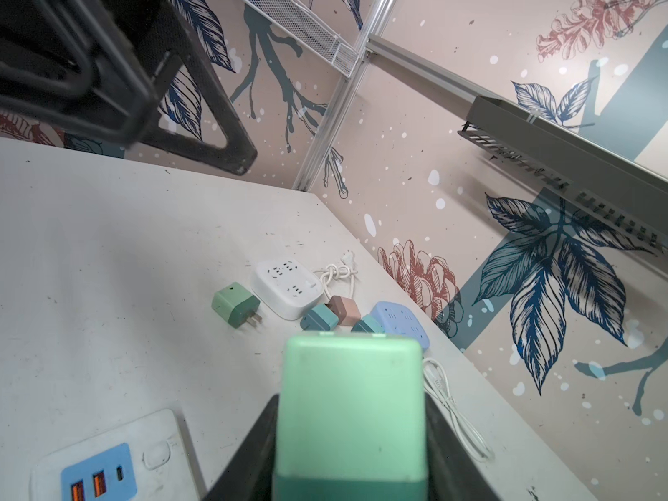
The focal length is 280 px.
In the real scene, the green plug seen at 235,306 and pixel 51,426 are separated by 170 mm, point to point.
From the lens, the green plug seen at 235,306 is about 357 mm away.
The z-distance from the camera to pixel 555,27 is 496 mm.
Pixel 555,27 and pixel 292,469 are 748 mm apart.
